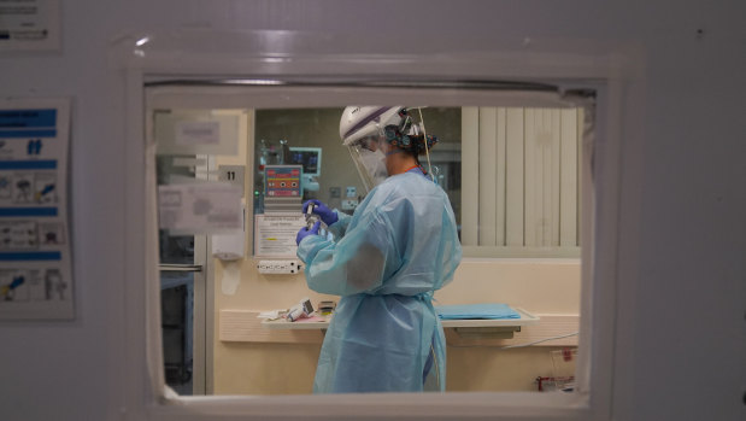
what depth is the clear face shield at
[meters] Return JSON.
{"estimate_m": 1.96}
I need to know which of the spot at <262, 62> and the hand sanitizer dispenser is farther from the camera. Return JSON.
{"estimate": "hand sanitizer dispenser"}
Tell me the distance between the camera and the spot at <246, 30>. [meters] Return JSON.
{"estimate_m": 1.06}
